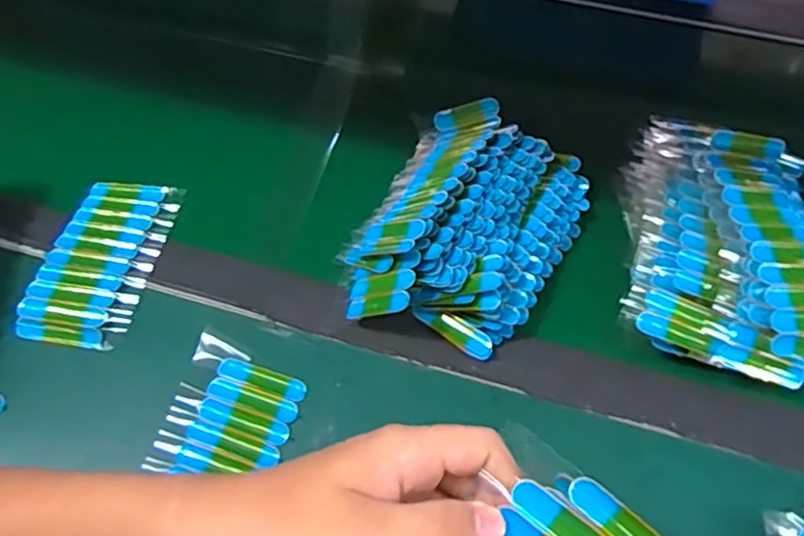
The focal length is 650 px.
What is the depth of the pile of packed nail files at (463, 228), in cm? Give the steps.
Opposite edges: (497, 101), (348, 318)
Real size ≈ 19.7 cm
Size in the image = √((497 − 348)² + (318 − 101)²) = 263 px
Depth = focal length × real size / size in the image = 650 × 19.7 / 263 = 48.7 cm
